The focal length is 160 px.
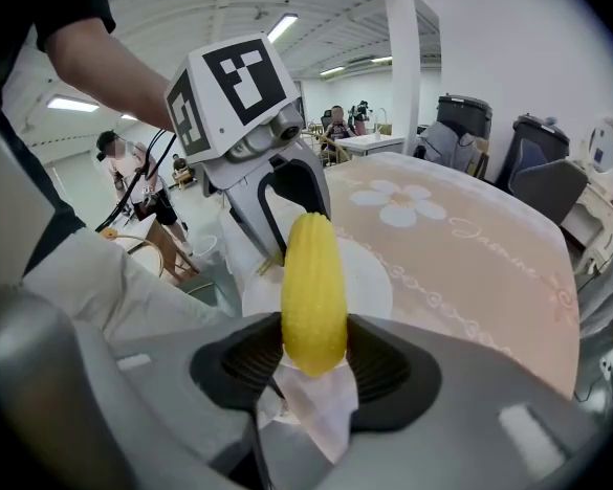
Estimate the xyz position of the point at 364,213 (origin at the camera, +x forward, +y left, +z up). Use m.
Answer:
(0.260, -0.100, 0.055)

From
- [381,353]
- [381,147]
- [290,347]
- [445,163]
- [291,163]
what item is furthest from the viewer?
[381,147]

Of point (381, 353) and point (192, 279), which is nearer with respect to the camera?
point (381, 353)

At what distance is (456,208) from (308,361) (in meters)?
0.35

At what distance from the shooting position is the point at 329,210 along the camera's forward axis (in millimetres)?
193

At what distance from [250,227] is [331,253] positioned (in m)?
0.07

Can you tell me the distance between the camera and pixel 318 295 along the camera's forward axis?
0.10 metres

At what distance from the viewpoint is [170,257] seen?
3.528 feet

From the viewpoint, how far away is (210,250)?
160.1 cm

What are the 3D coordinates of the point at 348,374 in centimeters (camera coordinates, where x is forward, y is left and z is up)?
(10.8, -3.3, -10.7)

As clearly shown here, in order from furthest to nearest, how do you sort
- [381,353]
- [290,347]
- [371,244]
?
[371,244] → [290,347] → [381,353]

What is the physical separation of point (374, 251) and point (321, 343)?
0.480ft

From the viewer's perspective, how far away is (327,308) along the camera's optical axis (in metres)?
0.09

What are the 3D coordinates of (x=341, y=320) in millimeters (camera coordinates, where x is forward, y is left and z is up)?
(92, -21, -47)

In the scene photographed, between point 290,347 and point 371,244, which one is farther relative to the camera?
point 371,244

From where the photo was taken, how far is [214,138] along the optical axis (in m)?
0.08

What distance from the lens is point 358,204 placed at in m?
0.28

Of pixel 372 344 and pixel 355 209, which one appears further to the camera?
pixel 355 209

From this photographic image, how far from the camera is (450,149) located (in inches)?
32.72

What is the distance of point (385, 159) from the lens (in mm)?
454

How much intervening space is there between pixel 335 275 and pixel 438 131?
4.929 feet

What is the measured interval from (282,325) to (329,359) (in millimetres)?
37

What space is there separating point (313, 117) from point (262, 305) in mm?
6098
